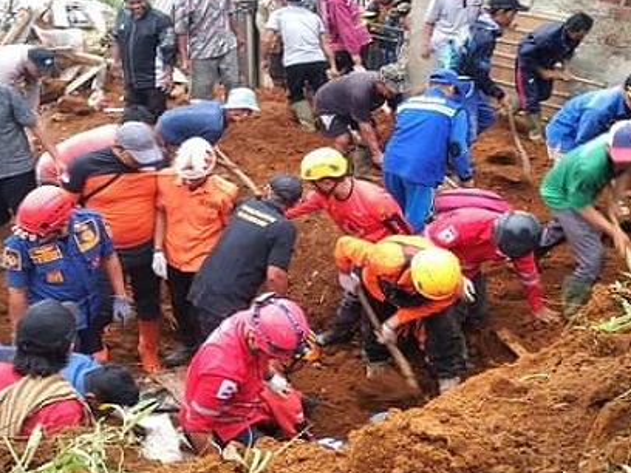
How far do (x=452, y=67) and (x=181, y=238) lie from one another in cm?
304

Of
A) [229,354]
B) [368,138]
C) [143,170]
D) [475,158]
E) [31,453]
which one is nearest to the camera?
[31,453]

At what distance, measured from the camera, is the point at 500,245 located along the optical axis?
4.59 m

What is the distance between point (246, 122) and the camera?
904cm

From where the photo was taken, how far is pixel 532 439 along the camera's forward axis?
3.02 m

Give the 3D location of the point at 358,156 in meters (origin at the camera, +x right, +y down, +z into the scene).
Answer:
(0.36, -0.67, 7.52)

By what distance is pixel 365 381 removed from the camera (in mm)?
5139

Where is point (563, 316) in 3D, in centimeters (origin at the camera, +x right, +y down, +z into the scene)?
(146, 47, 537)

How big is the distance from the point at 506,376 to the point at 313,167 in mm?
1614

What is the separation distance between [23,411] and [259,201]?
6.45 ft

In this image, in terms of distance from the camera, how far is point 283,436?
4233 millimetres

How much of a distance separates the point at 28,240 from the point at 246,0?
6232 mm

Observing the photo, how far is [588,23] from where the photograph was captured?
6.67 m

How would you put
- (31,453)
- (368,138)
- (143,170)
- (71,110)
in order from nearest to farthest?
(31,453) < (143,170) < (368,138) < (71,110)

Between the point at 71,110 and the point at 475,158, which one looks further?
the point at 71,110

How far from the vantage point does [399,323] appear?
4.64m

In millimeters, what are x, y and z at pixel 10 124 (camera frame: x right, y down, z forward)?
(-1998, -733, 5755)

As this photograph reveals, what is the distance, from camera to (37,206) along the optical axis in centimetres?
425

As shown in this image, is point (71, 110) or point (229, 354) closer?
point (229, 354)

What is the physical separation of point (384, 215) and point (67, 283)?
173 cm

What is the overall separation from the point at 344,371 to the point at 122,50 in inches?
154

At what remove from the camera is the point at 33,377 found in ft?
11.0

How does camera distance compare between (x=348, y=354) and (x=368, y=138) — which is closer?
(x=348, y=354)
